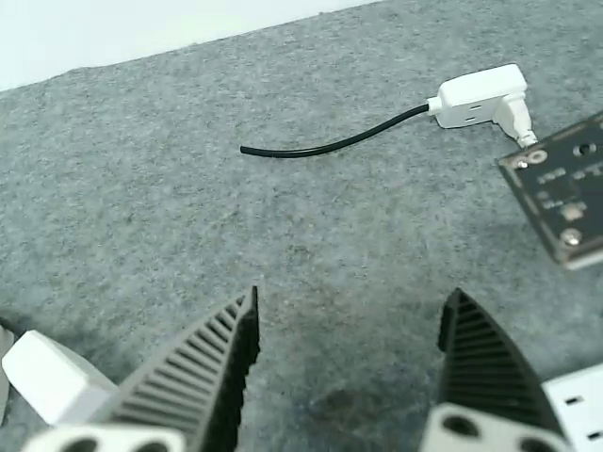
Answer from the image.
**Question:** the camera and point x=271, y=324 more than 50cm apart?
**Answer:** no

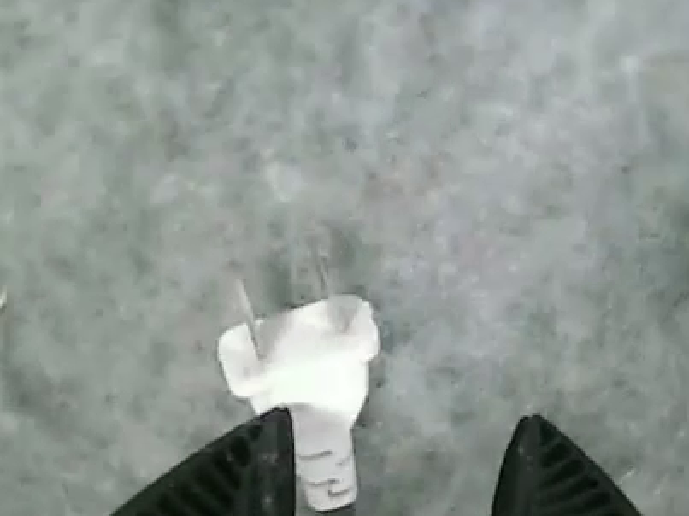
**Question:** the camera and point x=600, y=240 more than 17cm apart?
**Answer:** no

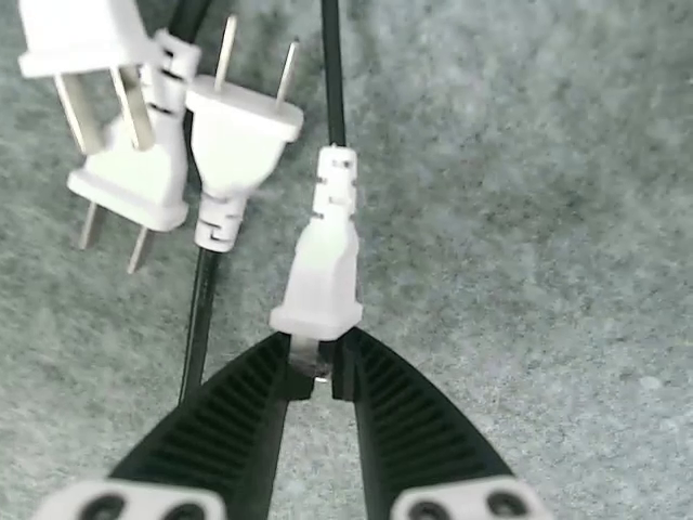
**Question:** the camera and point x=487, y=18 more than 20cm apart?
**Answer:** no

